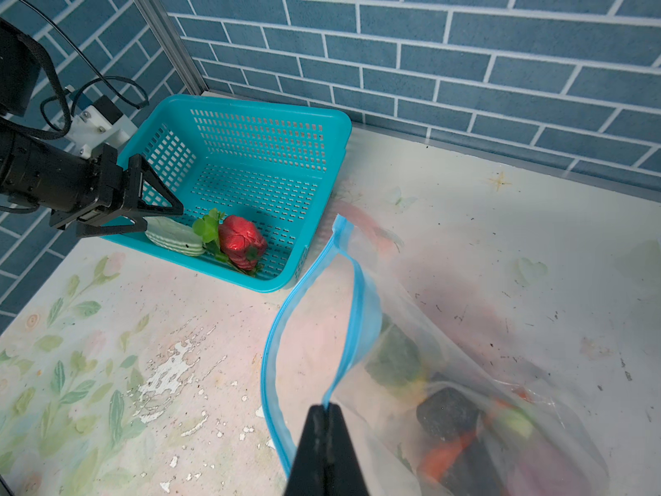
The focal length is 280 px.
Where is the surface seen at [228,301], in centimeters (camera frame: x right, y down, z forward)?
(-15.5, 7.8, 41.8)

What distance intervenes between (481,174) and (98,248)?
67.8cm

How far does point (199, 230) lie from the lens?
0.36m

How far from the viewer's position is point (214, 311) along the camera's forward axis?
0.41 m

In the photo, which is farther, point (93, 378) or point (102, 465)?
point (93, 378)

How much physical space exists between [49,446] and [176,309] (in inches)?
9.16

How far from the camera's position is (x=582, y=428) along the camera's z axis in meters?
0.29

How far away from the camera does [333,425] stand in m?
0.08

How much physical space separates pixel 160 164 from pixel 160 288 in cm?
20.3

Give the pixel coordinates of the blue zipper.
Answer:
(360,301)

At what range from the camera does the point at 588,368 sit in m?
0.32

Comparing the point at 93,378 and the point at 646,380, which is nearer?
the point at 646,380

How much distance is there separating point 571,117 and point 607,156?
8.0cm

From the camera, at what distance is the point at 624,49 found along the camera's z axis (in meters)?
0.32

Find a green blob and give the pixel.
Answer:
(394, 356)

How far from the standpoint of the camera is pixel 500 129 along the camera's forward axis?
0.45m

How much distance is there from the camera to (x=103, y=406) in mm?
376

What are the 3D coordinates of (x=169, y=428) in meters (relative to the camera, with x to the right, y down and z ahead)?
(-0.212, 0.223, 0.351)

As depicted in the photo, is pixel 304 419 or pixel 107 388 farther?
pixel 107 388
